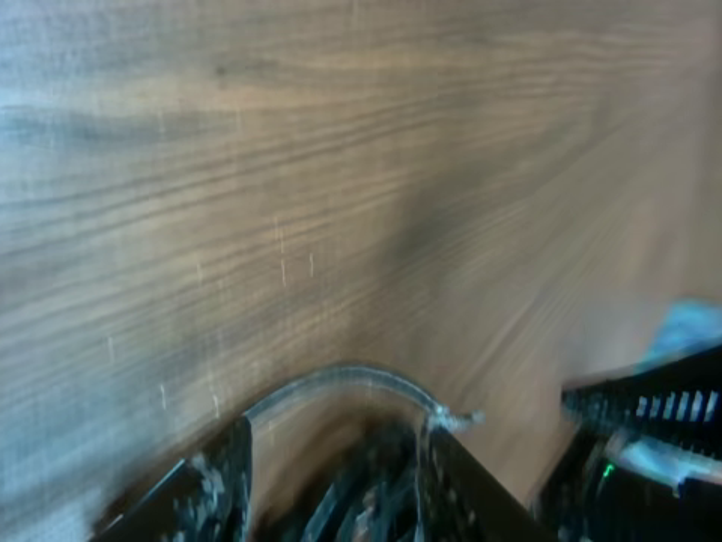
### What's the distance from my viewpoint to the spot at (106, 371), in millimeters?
~122 mm

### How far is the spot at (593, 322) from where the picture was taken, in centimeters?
~45.8 cm

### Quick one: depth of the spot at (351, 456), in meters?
~0.209 m

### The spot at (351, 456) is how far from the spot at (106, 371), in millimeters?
~119 mm

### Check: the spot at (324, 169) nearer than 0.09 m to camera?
nope

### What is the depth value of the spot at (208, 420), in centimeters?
~15.0 cm

